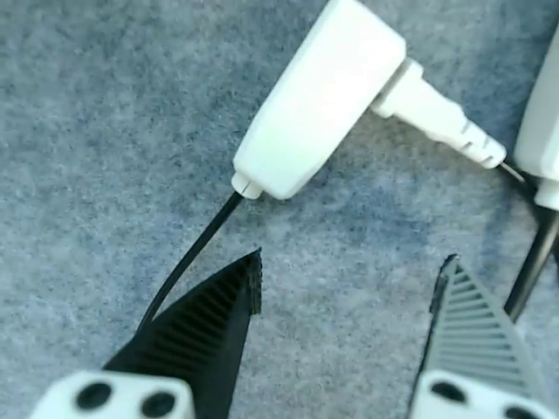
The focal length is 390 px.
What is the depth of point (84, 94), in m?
0.138
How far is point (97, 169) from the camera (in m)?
0.145
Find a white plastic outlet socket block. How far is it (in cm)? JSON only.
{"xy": [350, 52], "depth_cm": 9.1}
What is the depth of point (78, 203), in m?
0.150
